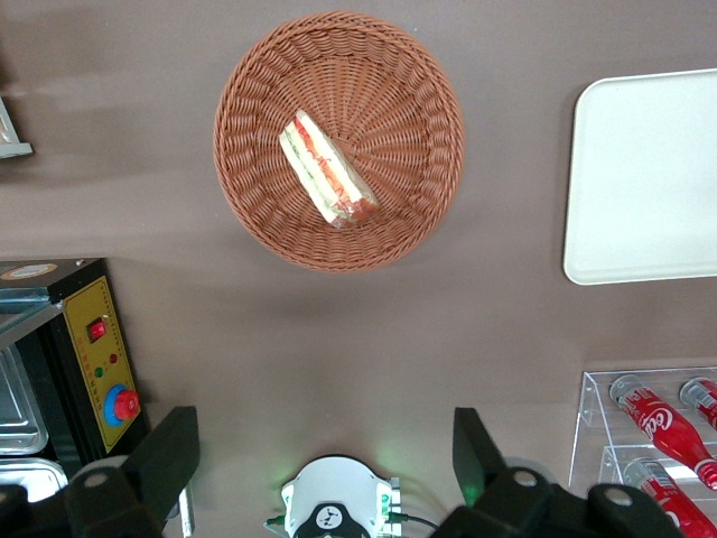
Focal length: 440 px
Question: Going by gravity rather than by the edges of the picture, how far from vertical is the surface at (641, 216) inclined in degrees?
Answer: 90

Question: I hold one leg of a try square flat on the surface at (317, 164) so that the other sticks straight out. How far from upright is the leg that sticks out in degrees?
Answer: 42

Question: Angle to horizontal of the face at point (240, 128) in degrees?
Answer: 60

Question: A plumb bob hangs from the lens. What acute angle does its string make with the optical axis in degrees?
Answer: 19

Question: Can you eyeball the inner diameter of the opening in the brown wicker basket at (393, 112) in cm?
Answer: 27.3

